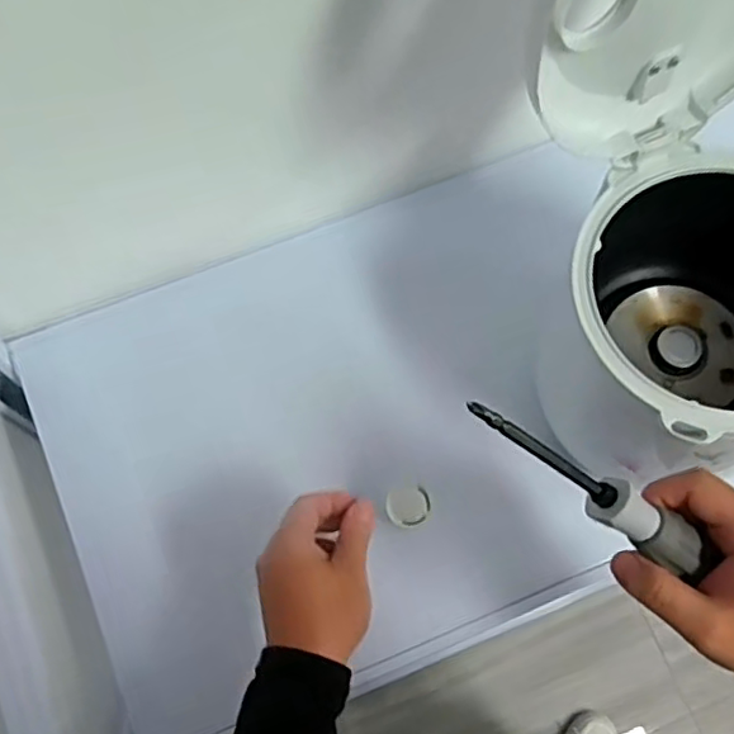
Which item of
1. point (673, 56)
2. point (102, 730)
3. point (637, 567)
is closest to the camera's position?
point (637, 567)

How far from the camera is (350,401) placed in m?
0.639

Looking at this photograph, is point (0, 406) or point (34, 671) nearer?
point (34, 671)

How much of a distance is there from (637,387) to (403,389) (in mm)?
227

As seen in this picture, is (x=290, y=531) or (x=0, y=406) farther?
(x=0, y=406)

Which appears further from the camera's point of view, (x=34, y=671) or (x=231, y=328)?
(x=231, y=328)

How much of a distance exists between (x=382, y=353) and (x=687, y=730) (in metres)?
1.237

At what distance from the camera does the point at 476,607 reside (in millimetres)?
574

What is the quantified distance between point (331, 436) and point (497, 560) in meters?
0.177

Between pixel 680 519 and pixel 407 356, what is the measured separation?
1.045 feet

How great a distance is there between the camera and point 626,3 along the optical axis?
0.438 meters

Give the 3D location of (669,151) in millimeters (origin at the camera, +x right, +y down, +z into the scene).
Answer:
(212, -143, 528)

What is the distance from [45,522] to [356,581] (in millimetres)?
400

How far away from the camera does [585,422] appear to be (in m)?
0.595

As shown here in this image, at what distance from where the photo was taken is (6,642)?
49.4 centimetres

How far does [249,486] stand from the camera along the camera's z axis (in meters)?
0.611

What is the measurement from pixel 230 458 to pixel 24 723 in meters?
0.253

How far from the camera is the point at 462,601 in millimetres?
576

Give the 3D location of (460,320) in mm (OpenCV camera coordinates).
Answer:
(84, -35, 649)

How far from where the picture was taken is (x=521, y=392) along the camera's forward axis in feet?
2.020

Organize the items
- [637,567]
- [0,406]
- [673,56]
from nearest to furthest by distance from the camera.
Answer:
1. [637,567]
2. [673,56]
3. [0,406]

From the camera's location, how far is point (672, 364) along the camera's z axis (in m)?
0.565

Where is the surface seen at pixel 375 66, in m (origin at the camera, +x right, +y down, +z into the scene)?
(0.010, -0.238, 0.656)
